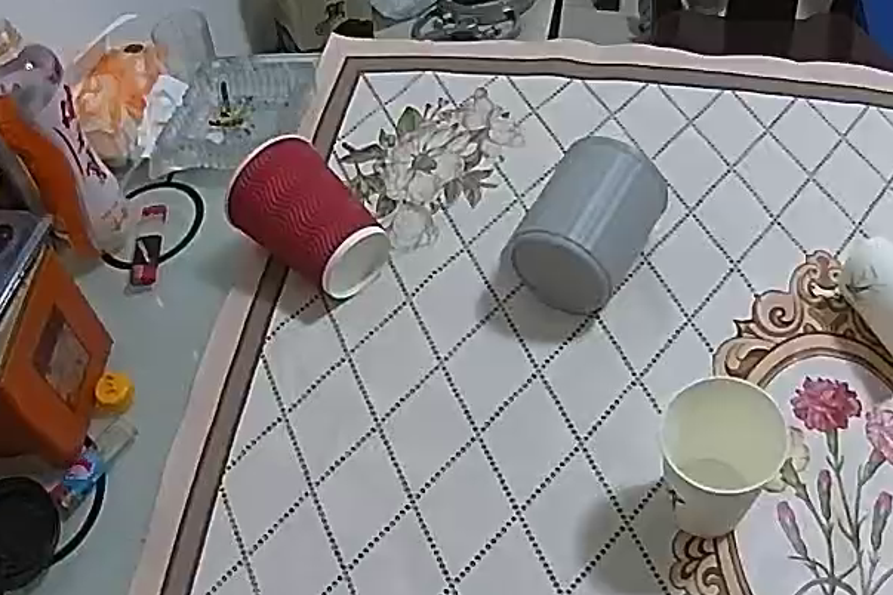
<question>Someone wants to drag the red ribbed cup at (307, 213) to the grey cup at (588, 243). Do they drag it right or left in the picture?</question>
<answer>Right.</answer>
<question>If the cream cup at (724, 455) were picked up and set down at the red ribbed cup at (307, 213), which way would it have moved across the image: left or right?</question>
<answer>Left.</answer>
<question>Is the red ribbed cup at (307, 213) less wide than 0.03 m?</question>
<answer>No.</answer>
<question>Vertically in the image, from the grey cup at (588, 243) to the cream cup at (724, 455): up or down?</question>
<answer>Down.</answer>
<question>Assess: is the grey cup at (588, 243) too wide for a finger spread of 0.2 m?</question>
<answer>No.</answer>
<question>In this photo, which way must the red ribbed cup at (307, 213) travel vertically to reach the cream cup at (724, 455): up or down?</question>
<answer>Down.</answer>
